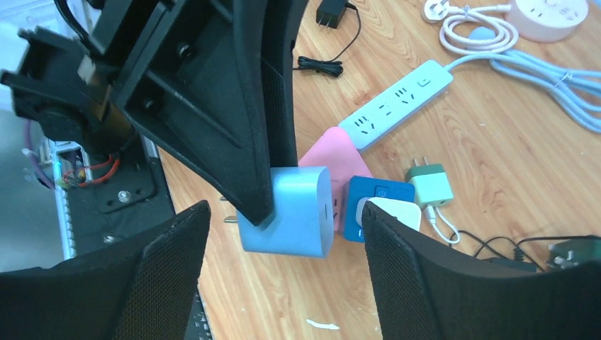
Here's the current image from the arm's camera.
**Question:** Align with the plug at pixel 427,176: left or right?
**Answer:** right

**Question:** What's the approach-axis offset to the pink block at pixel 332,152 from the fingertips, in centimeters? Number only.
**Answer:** 15.5

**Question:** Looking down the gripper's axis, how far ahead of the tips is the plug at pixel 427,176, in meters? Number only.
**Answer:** 0.138

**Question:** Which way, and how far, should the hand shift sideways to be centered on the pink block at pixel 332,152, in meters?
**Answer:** 0.045 to the right

